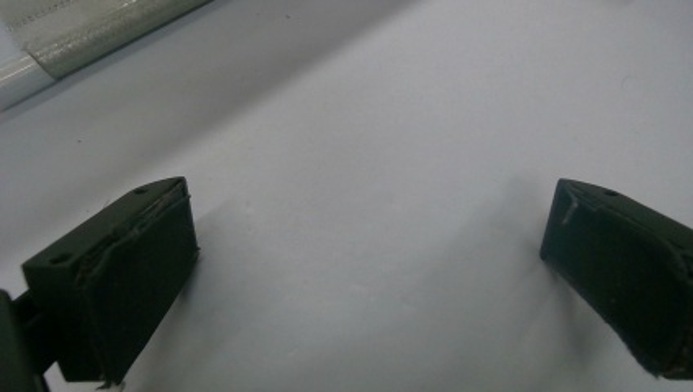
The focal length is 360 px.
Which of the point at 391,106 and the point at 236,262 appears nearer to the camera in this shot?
the point at 236,262

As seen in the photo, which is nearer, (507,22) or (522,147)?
(522,147)

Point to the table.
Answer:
[368, 252]

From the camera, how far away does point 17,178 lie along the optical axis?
10.3 centimetres

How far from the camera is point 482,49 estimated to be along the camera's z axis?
0.13 meters

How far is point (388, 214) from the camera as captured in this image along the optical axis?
0.334ft

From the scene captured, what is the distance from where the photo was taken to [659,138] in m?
0.11

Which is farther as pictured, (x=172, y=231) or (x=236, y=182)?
(x=236, y=182)

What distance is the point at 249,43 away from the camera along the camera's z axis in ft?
0.41

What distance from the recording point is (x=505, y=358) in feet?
0.29

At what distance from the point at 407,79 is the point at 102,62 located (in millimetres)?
105

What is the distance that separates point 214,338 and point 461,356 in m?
0.06

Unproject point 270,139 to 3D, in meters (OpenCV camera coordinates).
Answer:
(-0.024, -0.018, 0.110)

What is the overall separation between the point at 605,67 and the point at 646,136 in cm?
2.9

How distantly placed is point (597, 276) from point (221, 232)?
0.09 metres

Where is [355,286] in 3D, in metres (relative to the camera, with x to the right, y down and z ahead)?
(0.002, 0.024, 0.094)

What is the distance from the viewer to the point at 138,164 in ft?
0.35

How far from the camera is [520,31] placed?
131 millimetres
